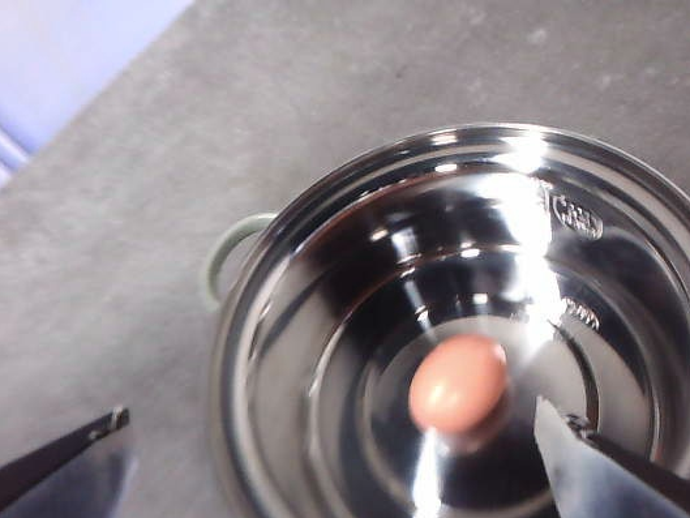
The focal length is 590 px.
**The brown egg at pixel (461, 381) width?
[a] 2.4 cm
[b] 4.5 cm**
b

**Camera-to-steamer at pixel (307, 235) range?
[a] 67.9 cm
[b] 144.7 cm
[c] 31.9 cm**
c

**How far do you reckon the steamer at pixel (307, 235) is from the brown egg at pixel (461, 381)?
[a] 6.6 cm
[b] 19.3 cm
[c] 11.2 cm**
c

